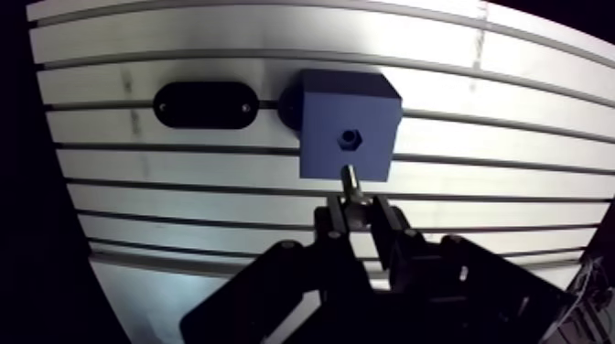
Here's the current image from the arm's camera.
Question: If someone blew on the black oval holder @ (203, 103) from the side facing away from the middle of the photo, which way would it drift in the image, right or left?
Answer: right

Question: Once the photo is flipped left to right, which side of the frame holds the black oval holder @ (203, 103), right or left?
Answer: right

